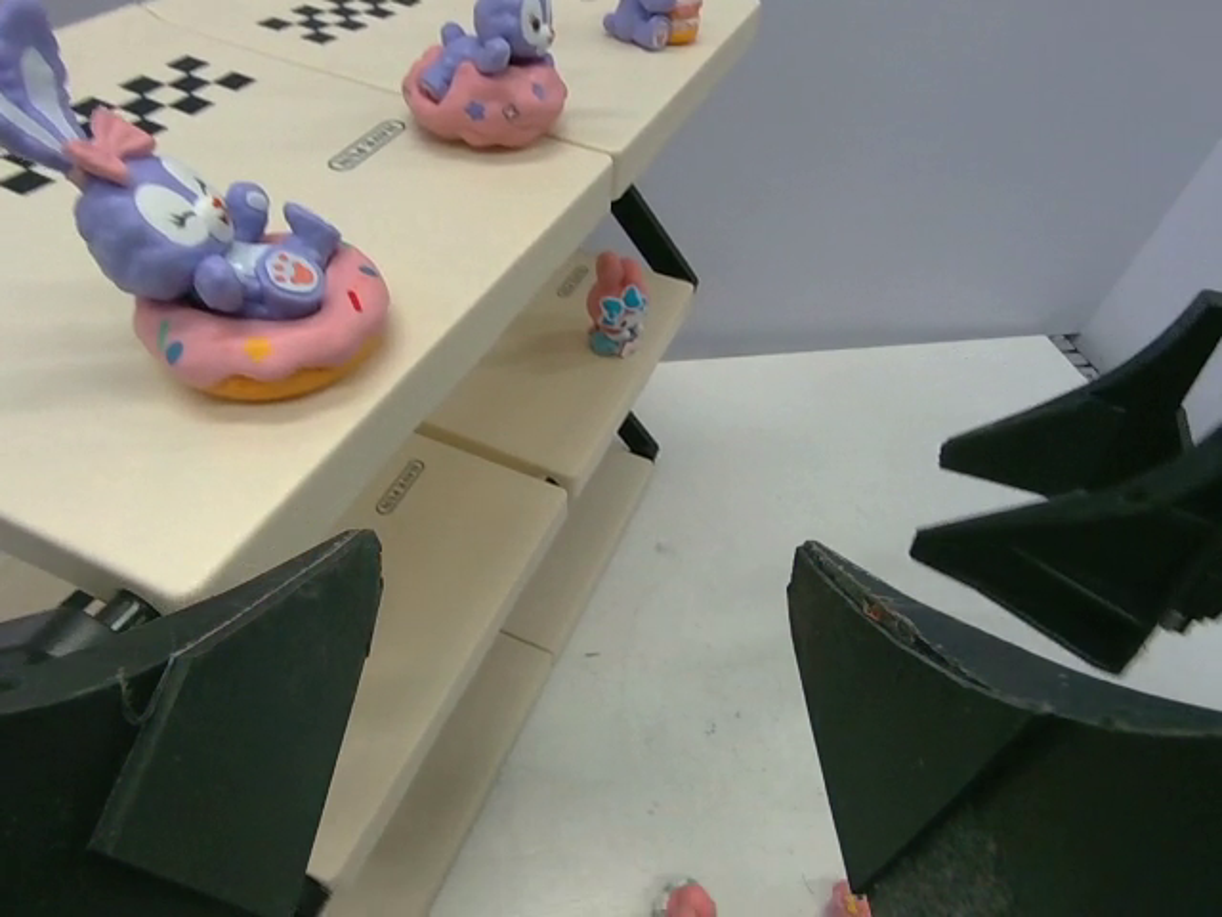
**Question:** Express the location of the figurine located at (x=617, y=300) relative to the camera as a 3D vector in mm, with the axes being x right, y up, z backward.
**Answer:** [7, 107, -485]

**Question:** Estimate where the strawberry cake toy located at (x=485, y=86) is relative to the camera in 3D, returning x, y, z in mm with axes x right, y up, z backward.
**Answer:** [-41, 128, -250]

